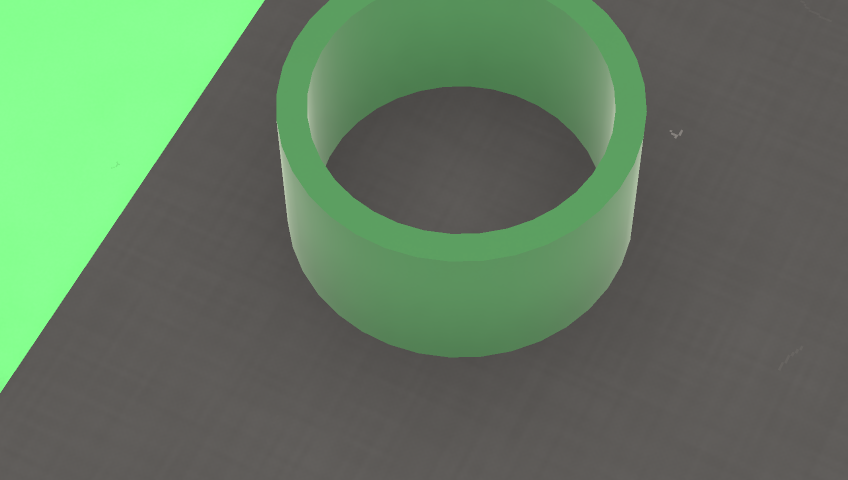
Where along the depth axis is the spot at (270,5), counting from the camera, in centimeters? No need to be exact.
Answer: 66 cm
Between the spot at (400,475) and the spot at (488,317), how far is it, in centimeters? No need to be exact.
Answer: 4 cm
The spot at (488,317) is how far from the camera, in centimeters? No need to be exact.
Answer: 58 cm
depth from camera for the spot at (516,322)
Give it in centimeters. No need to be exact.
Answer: 59 cm
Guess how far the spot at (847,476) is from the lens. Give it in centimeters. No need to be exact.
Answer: 58 cm
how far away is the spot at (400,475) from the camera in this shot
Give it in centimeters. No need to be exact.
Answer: 58 cm
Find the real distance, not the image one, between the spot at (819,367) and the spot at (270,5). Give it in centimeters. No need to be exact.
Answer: 18 cm
